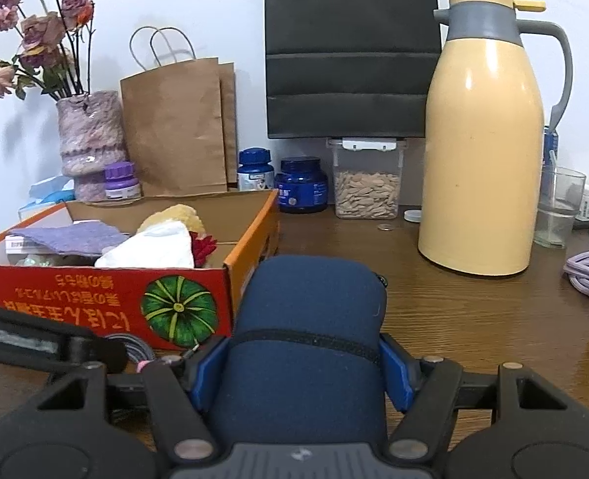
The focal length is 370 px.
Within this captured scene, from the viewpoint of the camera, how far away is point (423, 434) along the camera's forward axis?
0.191 ft

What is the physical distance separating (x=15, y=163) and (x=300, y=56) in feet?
2.533

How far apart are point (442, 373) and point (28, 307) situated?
33.0cm

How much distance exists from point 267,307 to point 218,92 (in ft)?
1.686

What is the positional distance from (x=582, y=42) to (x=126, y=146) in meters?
0.916

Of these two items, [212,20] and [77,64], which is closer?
[77,64]

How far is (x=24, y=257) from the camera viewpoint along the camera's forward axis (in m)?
0.324

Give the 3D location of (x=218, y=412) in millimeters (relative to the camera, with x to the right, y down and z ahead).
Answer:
(-24, 54, 103)

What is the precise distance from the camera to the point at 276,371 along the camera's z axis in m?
0.111

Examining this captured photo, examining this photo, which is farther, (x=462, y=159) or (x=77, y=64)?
(x=77, y=64)

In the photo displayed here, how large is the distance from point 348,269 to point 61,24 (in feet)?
1.995

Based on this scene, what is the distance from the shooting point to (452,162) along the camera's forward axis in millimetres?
340

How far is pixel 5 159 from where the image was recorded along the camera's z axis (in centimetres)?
72.5

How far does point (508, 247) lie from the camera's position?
33.6 cm

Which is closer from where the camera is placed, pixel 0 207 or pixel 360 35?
pixel 360 35

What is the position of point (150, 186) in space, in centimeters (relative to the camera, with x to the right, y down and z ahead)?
(-25.9, -9.7, 61.8)

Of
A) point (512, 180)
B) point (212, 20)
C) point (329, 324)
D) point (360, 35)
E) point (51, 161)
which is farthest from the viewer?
point (51, 161)

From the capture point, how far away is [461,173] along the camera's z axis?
13.21 inches

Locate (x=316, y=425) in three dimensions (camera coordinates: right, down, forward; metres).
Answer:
(0.006, 0.054, 0.096)

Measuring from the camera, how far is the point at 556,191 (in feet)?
1.297

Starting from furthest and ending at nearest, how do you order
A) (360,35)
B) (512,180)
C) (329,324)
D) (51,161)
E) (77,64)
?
(51,161) → (77,64) → (360,35) → (512,180) → (329,324)

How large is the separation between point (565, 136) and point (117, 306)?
762 millimetres

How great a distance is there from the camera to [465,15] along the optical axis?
300mm
